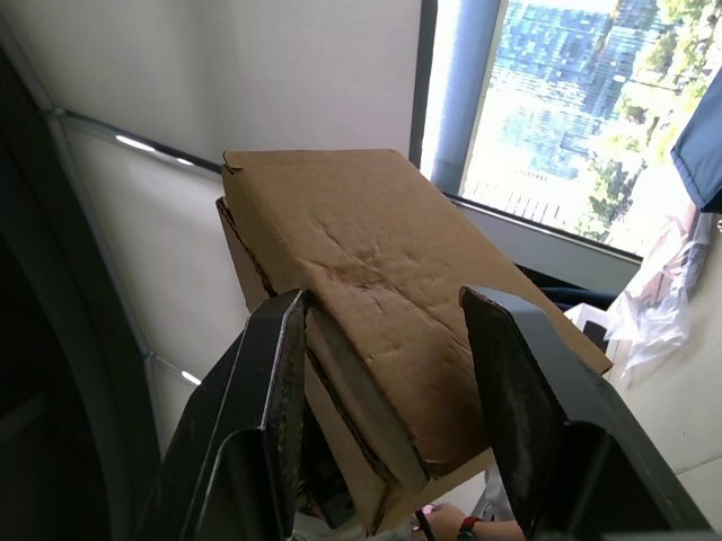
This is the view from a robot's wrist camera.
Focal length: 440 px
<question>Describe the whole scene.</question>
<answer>Two black gripper jaws hold a creased cardboard box in front of pale walls. A window at the upper right looks out on greenery and a building, and some clear plastic lies near it. Part of a person's arm with something on the wrist can be seen at the bottom.</answer>
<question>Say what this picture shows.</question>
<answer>A worn brown cardboard box is held between two dark gripper jaws, with a bright window behind it.</answer>
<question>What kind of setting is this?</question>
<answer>Indoors, beside a window</answer>
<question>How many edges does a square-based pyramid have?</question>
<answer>Eight</answer>
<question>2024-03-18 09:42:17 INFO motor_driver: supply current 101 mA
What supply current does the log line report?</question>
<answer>101 mA</answer>
<question>Along the optical axis, what's the offset from pixel (333,363) to pixel (274,159)?</question>
<answer>3.5cm.</answer>
